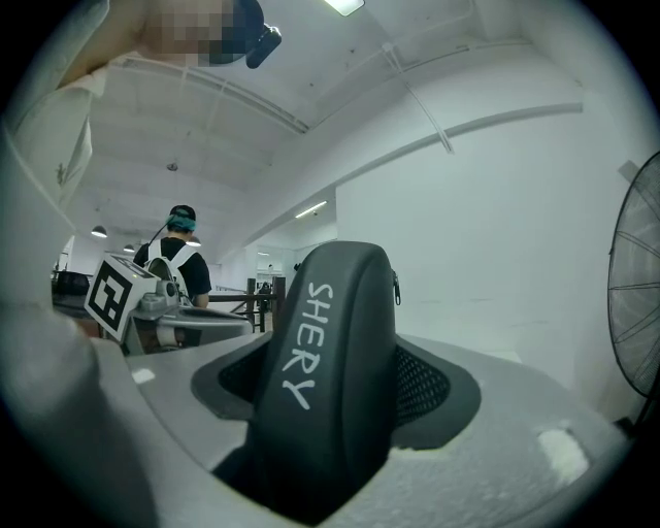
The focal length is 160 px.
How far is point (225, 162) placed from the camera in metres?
2.45

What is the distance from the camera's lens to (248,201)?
10.900 feet

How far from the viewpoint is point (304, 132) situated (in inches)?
73.42

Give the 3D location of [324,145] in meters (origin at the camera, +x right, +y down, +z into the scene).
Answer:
(-0.081, -1.314, 1.541)

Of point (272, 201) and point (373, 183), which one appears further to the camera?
point (272, 201)

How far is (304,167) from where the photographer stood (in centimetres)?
176.2

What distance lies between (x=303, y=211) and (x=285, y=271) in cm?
320.7

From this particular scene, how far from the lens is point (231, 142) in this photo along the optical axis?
2.03 metres

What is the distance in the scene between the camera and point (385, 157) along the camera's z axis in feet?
3.39

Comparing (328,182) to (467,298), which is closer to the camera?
(467,298)

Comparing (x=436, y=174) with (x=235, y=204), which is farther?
(x=235, y=204)

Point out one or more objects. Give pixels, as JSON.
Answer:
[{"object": "person", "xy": [180, 257]}]

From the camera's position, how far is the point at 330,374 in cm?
6.5

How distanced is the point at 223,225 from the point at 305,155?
4.68m

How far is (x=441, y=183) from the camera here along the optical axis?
791mm

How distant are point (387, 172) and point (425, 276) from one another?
31.97 inches

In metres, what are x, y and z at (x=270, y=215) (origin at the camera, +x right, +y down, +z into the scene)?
(-0.949, -0.718, 2.290)

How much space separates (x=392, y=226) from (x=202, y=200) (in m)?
5.05
